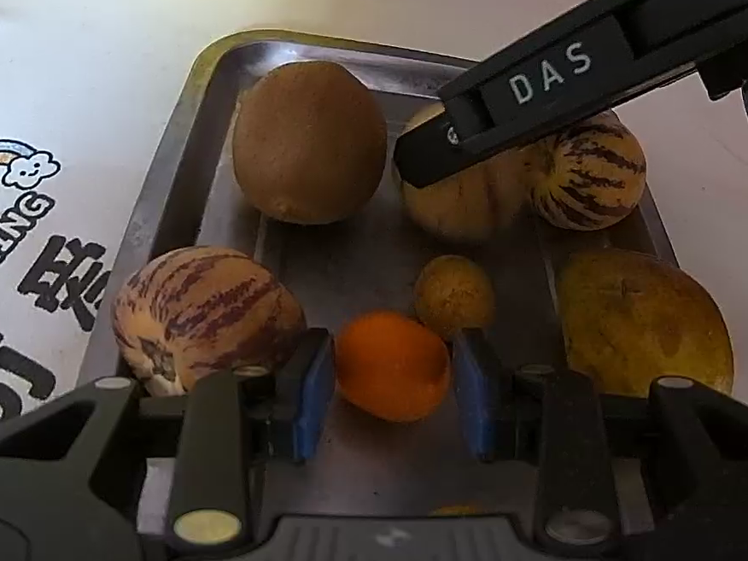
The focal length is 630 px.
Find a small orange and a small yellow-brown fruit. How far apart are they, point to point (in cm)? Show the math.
Small orange: at (388, 359), depth ~ 15.2 cm
Small yellow-brown fruit: at (455, 297), depth ~ 19.9 cm
Difference across the image ~ 2.2 cm
Depth difference = 19.9 - 15.2 = 4.7 cm
Total distance = sqrt(difference across the image**2 + depth difference**2) = sqrt(2.2**2 + 4.7**2) = 5.2 cm
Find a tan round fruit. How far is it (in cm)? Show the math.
Location: (308, 147)
Edges: (309, 61), (309, 224)
Span in pixels = 224 - 61 = 163 px
Physical span ~ 5.9 cm
Depth = focal length * physical span / span in pixels = 630 * 5.9 / 163 = 22.8 cm
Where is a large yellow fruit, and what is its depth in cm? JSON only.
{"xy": [635, 320], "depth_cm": 17.2}
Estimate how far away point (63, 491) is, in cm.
6.1
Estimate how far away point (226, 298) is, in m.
0.151
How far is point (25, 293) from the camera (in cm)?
18.4
